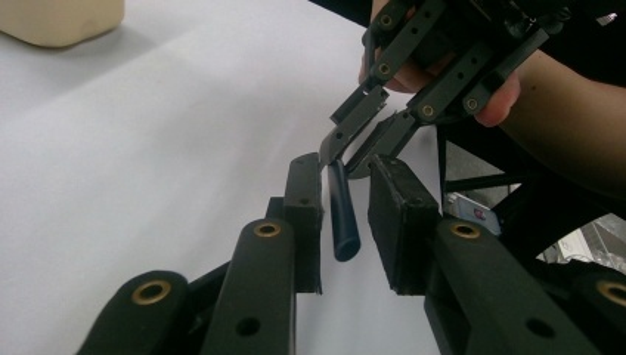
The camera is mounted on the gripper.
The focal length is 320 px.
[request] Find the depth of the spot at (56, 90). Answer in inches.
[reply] It's about 7.6 inches away.
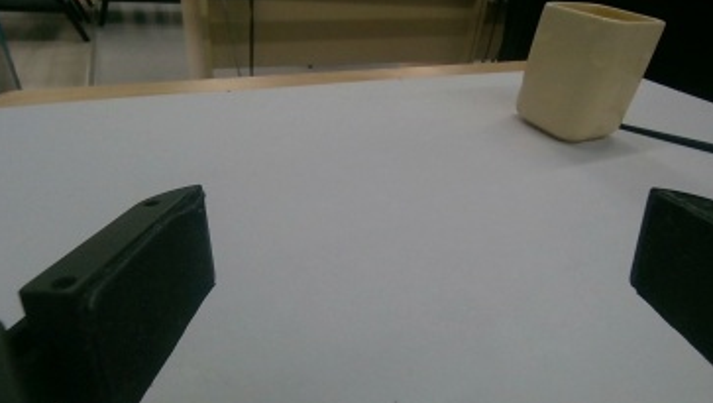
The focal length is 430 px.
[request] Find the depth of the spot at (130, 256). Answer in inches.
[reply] It's about 2.7 inches away.
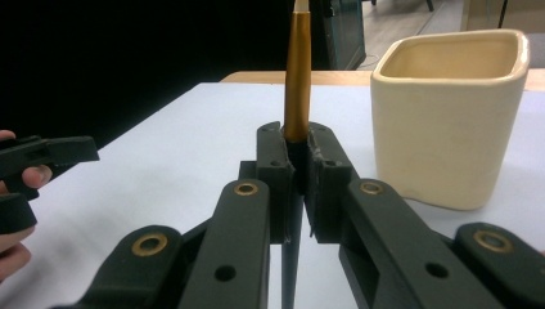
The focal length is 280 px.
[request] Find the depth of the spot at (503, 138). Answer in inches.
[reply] It's about 6.6 inches away.
